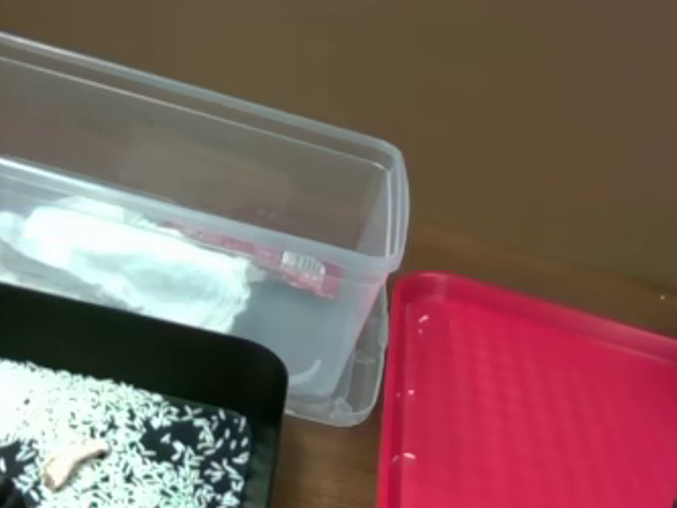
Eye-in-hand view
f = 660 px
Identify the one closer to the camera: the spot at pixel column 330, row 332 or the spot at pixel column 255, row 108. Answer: spot at pixel column 330, row 332
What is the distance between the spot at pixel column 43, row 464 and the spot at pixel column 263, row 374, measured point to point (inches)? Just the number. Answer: 4.2
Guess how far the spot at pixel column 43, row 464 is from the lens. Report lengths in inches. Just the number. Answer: 11.2
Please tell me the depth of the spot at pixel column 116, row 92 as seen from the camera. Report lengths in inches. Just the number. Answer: 18.0
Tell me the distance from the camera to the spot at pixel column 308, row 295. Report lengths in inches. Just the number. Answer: 12.8
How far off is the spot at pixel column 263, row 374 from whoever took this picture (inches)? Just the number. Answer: 13.1
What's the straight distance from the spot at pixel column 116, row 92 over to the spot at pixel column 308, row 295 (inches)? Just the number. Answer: 9.0
